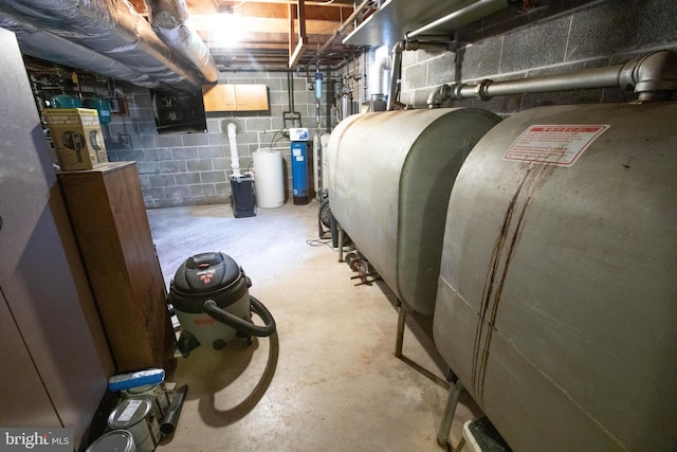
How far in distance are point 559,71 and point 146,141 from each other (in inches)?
206

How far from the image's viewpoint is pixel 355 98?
164 inches

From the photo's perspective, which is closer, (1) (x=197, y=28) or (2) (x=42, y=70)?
(1) (x=197, y=28)

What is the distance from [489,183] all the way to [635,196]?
374 mm

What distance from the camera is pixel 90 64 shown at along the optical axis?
8.27ft

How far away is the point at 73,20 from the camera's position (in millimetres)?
1509

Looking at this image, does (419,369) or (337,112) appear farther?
(337,112)

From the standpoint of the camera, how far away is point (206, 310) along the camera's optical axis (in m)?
1.60

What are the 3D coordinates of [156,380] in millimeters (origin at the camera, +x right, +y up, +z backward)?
(-849, -718, -1453)

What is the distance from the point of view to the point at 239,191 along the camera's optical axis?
442 cm

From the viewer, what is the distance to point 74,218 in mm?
1286

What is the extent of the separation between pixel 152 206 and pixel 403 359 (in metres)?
4.81

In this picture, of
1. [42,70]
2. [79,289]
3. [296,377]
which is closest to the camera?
[79,289]

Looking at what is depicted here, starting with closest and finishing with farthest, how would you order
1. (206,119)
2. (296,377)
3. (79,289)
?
(79,289)
(296,377)
(206,119)

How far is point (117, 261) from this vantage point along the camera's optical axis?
1369mm

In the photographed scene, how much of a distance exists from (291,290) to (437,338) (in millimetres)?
1555

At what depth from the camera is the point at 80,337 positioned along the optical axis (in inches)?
50.2

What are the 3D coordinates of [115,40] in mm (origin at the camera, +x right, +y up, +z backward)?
(-1383, 1150, -1940)

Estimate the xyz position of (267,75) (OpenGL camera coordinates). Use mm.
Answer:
(-1118, 2352, -4891)

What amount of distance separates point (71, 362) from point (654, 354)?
1.73 meters

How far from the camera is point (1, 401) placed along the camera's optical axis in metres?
0.89

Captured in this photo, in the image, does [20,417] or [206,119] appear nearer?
[20,417]

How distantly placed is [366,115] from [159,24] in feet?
4.67
